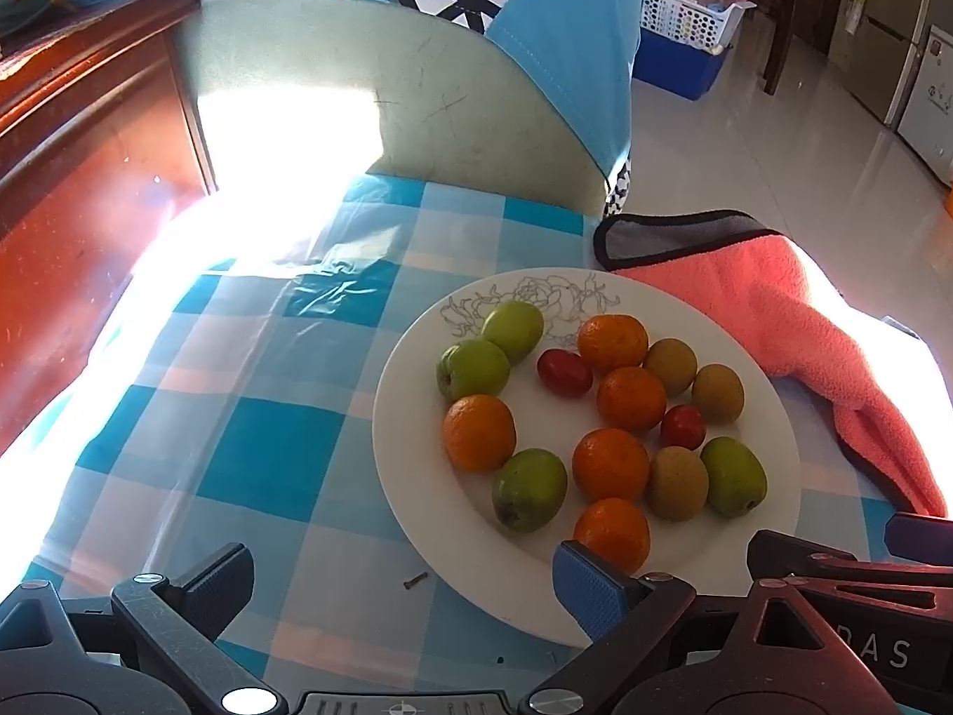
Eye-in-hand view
**Question:** To tow the green fruit at pixel x=737, y=478 toward the nearer side edge of the picture, do you pull it left?
Options: yes | no
**Answer:** no

**Question:** A person stands across from the camera looking straight at it. To that person, is the green fruit at pixel x=737, y=478 on the right or left side of the small red oval fruit at pixel x=565, y=373?
Options: left | right
**Answer:** left

